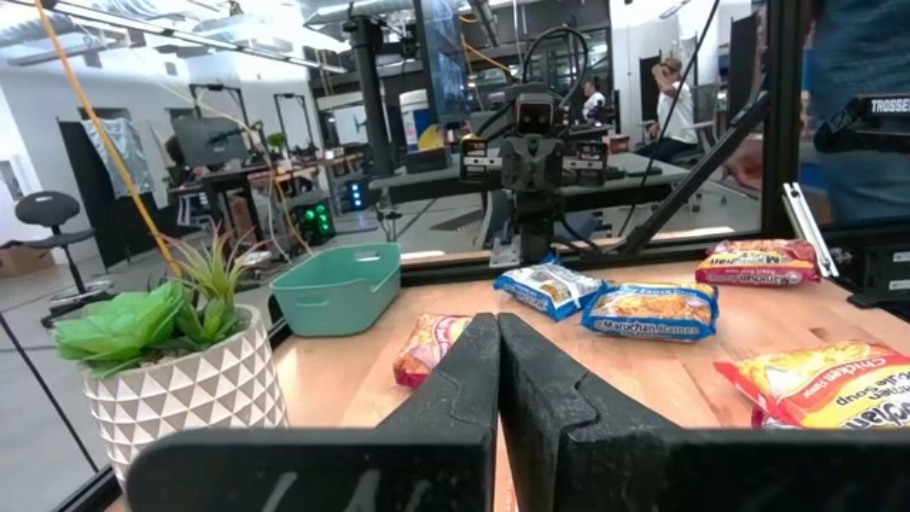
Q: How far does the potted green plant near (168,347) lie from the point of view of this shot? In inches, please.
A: 13.0 in
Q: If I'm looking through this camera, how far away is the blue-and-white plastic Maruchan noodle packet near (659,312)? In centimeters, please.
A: 47.9 cm
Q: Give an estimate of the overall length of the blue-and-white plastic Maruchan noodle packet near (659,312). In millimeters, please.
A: 134 mm
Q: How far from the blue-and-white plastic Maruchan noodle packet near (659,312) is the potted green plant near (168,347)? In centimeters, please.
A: 44.4 cm
